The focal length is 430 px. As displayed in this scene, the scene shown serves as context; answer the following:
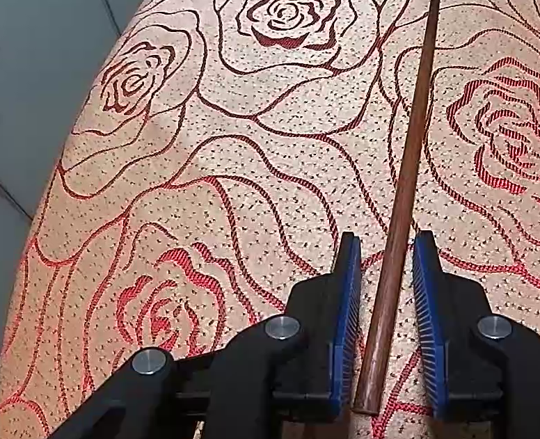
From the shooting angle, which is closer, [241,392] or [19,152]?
[241,392]

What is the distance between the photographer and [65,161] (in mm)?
191

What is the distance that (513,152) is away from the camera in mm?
138

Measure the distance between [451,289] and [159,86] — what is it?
0.173m

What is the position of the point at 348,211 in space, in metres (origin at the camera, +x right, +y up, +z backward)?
(0.026, 0.003, -0.143)

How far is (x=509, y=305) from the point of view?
4.38 inches

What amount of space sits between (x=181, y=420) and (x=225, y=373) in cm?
1.5

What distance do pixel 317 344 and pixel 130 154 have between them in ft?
0.437

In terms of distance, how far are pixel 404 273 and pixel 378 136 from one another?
0.057 m

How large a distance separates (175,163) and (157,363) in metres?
0.107

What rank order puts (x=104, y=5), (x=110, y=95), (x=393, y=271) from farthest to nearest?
(x=104, y=5), (x=110, y=95), (x=393, y=271)

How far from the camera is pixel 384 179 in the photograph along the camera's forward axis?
0.479 ft

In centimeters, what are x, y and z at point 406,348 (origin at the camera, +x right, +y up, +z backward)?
(3.6, -3.8, -11.4)

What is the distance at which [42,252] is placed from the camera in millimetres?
164

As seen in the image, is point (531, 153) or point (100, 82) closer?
point (531, 153)

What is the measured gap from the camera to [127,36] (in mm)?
247

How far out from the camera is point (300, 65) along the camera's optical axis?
0.191 meters

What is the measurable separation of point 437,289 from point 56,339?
5.14 inches

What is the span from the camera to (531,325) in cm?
10.5

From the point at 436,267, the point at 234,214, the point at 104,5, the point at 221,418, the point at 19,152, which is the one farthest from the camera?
the point at 104,5

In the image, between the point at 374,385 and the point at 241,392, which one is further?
the point at 374,385

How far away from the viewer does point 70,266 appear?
0.515ft

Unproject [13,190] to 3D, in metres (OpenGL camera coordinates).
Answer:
(-0.386, 0.022, -0.555)
